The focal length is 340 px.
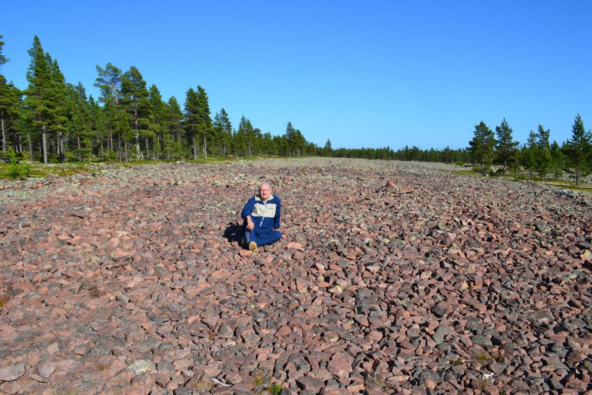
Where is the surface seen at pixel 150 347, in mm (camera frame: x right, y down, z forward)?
(-2474, 2541, 5812)

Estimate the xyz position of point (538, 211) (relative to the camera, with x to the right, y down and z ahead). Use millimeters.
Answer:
(11024, 616, 15539)

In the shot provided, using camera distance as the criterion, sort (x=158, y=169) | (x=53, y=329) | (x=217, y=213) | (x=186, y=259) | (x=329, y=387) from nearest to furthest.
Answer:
(x=329, y=387), (x=53, y=329), (x=186, y=259), (x=217, y=213), (x=158, y=169)

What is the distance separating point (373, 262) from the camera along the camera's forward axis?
362 inches

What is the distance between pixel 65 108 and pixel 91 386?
186 ft

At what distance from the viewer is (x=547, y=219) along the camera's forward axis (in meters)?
13.6

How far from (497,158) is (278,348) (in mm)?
84127

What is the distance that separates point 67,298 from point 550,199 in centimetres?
2427

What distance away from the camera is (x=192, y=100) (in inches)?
2667

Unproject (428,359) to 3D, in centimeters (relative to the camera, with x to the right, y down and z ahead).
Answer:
(218, 265, 562)

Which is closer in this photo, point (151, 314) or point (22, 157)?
point (151, 314)

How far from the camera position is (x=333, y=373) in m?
5.29

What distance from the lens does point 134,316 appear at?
667 centimetres

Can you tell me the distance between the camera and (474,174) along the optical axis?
60.8 metres

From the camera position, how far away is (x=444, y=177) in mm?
36156

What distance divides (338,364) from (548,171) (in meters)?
66.3

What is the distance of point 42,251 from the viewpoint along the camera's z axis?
29.6ft

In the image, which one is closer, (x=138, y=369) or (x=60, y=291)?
(x=138, y=369)

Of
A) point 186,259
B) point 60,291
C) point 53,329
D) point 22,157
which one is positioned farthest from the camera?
point 22,157

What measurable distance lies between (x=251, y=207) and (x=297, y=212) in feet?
15.2

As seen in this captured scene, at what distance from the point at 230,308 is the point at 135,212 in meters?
7.99

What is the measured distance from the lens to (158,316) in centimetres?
677
